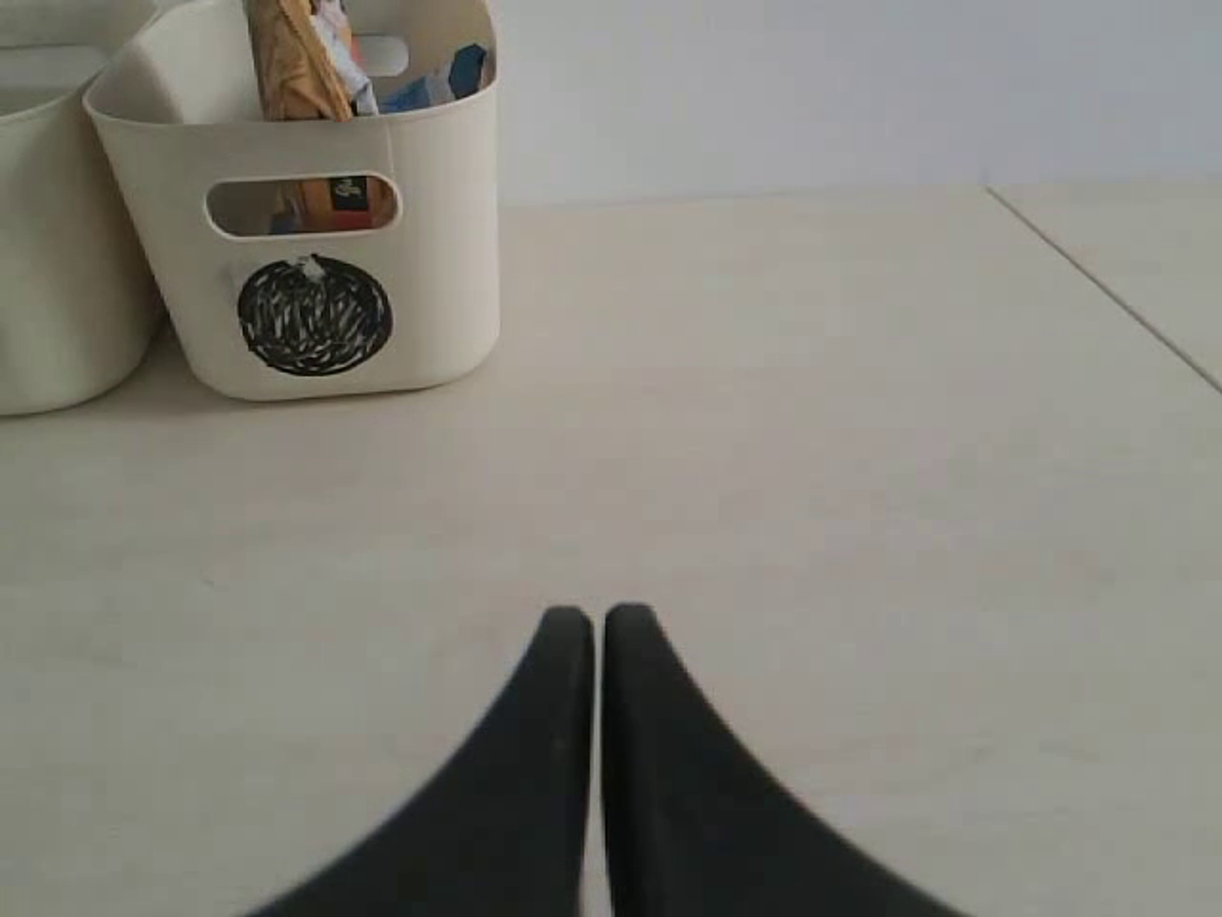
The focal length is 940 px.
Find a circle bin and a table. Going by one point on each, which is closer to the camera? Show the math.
Circle bin: pixel (449, 228), depth ≈ 43.2 cm
Table: pixel (1108, 285), depth ≈ 56.6 cm
Comparison: 43.2 < 56.6
Closer: circle bin
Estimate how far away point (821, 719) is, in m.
0.317
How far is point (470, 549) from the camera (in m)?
0.387
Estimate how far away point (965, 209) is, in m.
0.661
